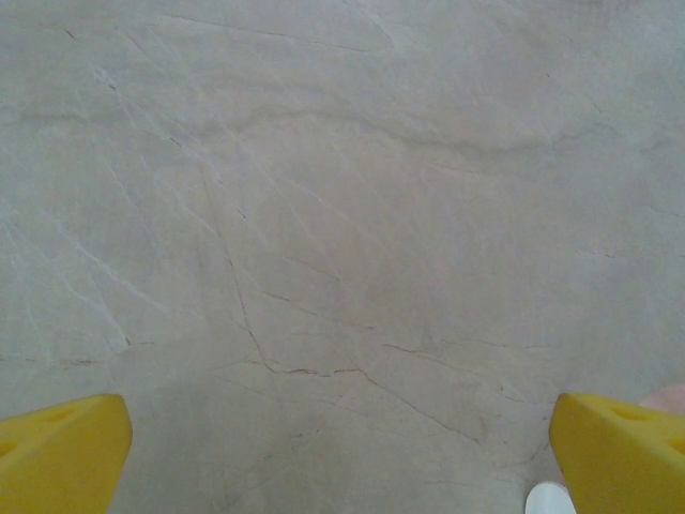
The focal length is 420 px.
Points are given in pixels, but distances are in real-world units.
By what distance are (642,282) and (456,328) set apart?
139 mm

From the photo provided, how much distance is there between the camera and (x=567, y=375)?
7.82 inches

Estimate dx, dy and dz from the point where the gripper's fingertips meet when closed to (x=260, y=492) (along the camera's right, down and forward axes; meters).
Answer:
(-0.026, 0.041, 0.043)

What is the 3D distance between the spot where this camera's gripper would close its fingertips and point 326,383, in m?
0.07

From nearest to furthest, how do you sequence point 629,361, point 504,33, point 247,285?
1. point 247,285
2. point 629,361
3. point 504,33

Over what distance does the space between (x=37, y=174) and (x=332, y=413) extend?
134 millimetres

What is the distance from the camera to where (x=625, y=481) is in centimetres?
7.1

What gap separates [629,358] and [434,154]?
148 mm

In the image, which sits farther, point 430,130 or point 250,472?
point 430,130

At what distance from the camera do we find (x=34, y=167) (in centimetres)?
14.5

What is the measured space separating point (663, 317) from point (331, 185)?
8.15 inches

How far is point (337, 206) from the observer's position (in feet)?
0.60

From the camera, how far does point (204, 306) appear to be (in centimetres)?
15.0

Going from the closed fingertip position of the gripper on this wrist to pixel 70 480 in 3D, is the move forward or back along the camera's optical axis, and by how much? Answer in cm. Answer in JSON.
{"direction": "back", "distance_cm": 1.9}

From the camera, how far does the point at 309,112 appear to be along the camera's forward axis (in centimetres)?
19.6

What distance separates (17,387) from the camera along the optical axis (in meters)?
0.12

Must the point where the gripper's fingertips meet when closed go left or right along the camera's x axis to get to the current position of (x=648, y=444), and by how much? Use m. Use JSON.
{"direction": "right", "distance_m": 0.049}

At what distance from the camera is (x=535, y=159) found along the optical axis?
0.802 ft

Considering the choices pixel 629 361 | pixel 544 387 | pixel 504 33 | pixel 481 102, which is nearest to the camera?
pixel 544 387

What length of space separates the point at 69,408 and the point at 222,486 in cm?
6.8

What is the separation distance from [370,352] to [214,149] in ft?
0.34

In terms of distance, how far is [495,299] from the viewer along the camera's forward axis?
19.8 cm

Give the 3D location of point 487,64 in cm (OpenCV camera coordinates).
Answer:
(9.4, -12.0, 25.9)

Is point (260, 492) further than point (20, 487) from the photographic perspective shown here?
Yes

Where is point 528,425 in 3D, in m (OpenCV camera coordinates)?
(0.083, 0.073, 0.181)

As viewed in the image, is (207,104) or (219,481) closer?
(219,481)

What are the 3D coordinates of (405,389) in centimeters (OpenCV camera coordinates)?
(2.7, 5.2, 16.6)
